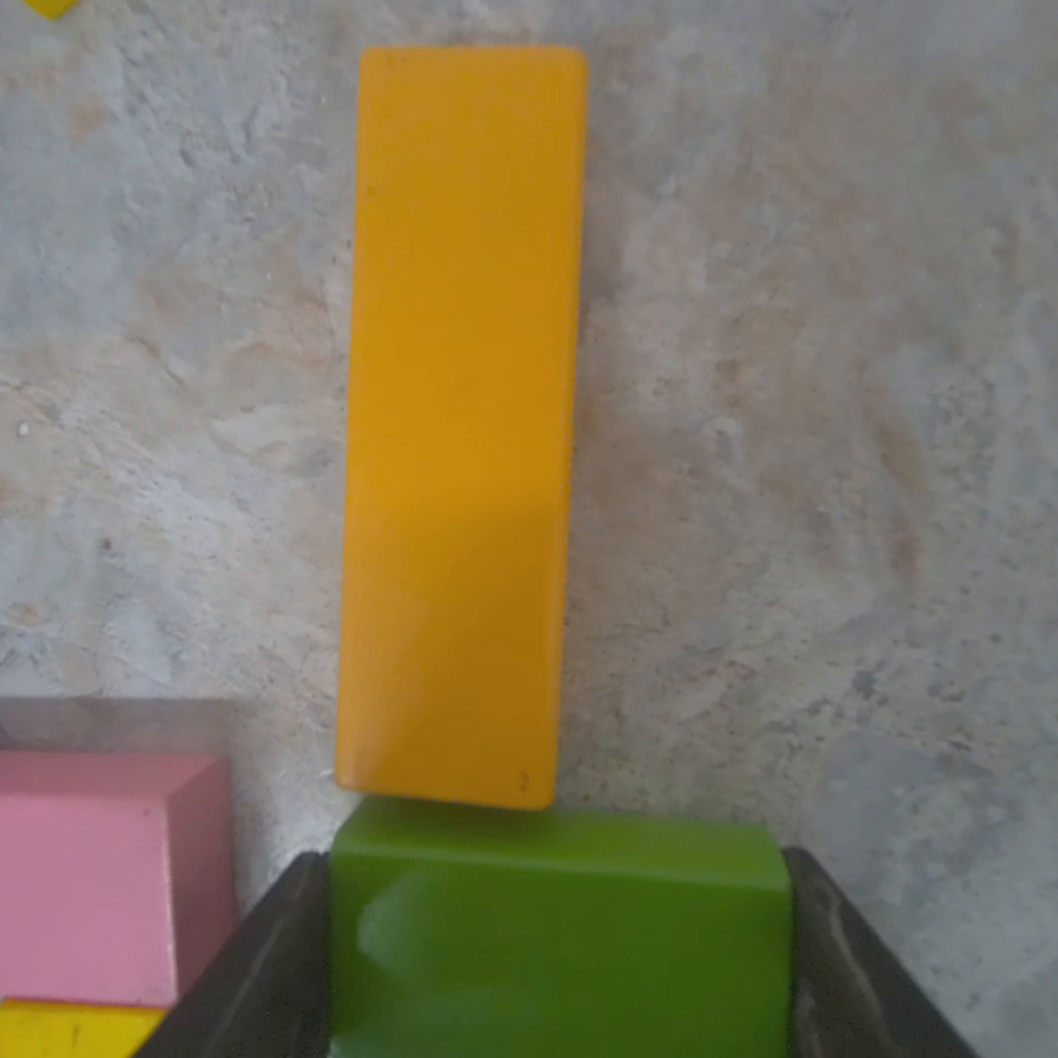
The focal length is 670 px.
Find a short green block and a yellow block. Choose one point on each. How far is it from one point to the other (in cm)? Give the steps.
Short green block: at (564, 931), depth ≈ 8.2 cm
Yellow block: at (471, 134), depth ≈ 8.5 cm
Gap in the image plane ≈ 9.3 cm
Depth gap = 8.5 - 8.2 = 0.3 cm
Total distance = sqrt(gap in the image plane^2 + depth gap^2) = sqrt(9.3^2 + 0.3^2) = 9.3 cm
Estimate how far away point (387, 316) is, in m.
0.087
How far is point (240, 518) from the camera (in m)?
0.105
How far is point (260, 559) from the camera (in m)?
0.105
